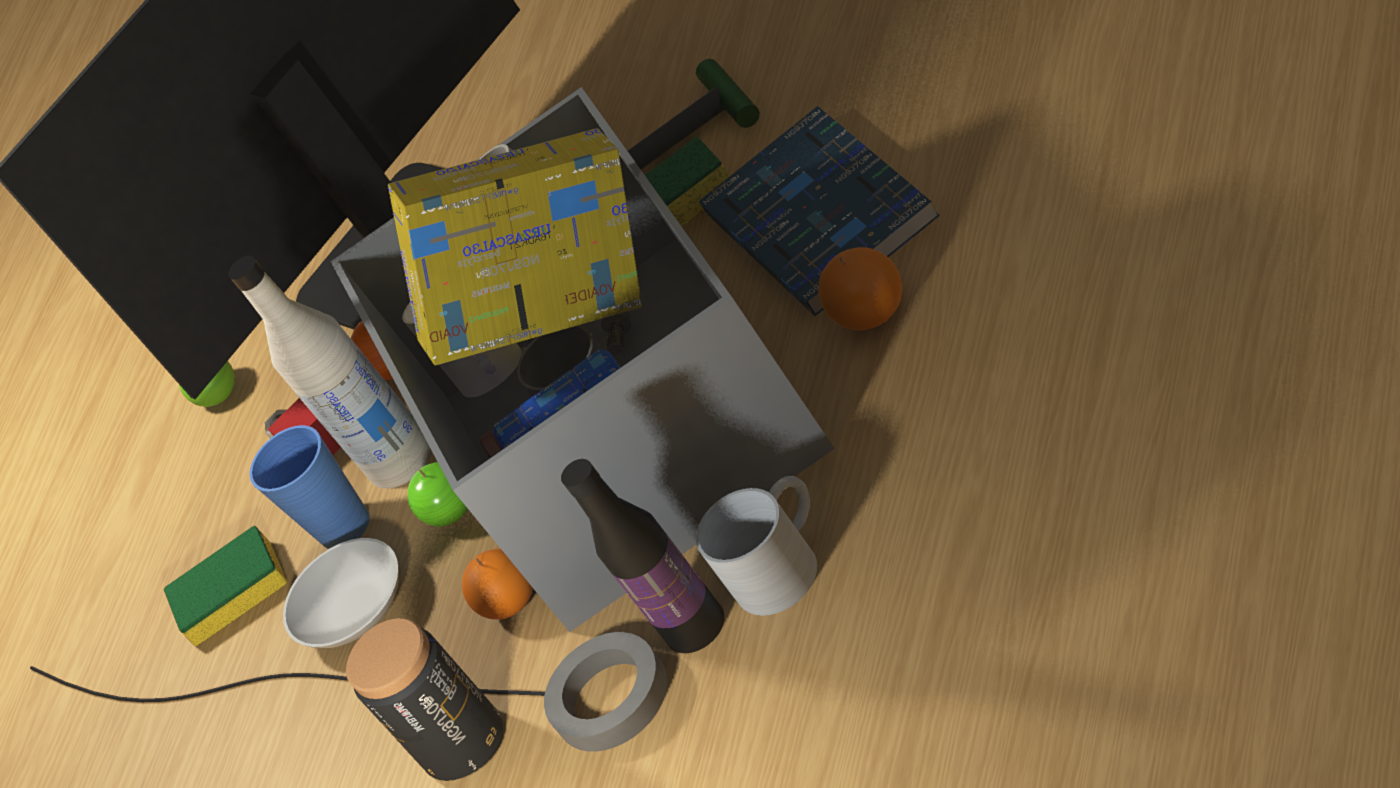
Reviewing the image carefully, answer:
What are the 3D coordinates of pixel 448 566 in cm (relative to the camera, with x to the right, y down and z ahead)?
(-24.5, 16.8, 303.6)

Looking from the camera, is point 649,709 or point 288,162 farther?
point 288,162

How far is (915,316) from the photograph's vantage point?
2962 millimetres

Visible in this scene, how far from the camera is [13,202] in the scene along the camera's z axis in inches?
150.79

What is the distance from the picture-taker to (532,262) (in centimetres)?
289.7

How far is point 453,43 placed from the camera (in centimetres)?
338.3

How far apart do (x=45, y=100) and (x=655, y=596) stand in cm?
153.6

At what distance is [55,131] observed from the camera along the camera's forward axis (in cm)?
305.8

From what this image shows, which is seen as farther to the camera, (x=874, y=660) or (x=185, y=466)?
(x=185, y=466)

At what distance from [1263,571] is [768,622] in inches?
18.23

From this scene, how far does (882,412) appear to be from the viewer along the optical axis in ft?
9.509

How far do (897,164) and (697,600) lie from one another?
56.8cm

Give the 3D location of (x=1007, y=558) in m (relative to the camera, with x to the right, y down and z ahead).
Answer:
(0.267, 0.143, 2.711)

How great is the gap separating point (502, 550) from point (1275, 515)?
0.693 meters

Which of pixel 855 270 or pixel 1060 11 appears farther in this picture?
pixel 1060 11

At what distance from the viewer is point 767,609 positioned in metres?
2.792

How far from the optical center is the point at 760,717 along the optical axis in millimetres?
2724
